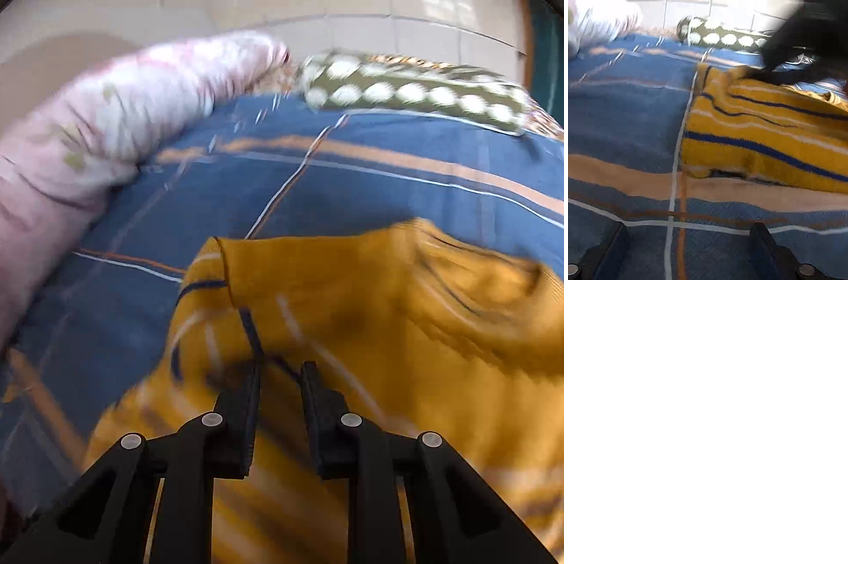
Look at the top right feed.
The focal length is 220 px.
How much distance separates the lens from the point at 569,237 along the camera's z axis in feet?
0.304

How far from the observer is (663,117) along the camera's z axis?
0.230m

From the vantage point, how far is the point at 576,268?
62 millimetres

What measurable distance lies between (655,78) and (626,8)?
0.529 metres

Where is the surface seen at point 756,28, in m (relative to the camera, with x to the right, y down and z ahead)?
(0.506, -1.151, 1.986)

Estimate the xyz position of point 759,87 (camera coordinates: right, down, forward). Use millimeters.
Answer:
(54, -55, 218)

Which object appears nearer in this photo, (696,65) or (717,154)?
(717,154)

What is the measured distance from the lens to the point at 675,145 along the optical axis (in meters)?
0.190

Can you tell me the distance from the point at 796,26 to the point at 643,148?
16.4cm

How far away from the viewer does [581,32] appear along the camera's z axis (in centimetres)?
39.2

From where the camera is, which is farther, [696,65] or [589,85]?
[696,65]

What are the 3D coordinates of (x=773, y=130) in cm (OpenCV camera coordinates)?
(4.9, -0.8, 15.8)

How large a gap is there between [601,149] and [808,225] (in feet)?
0.559

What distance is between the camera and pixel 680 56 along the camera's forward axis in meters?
0.480

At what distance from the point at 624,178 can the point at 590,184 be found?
0.024 m

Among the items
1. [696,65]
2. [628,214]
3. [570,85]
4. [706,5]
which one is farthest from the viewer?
[706,5]

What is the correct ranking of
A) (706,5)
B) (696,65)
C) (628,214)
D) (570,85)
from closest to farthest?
1. (628,214)
2. (570,85)
3. (696,65)
4. (706,5)

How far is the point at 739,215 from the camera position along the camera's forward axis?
0.133 metres

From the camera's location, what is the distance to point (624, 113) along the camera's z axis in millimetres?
224

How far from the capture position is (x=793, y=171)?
15.3 centimetres

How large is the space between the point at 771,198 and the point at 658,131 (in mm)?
119

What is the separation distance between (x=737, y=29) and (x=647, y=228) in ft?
2.171

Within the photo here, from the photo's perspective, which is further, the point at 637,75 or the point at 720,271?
the point at 637,75
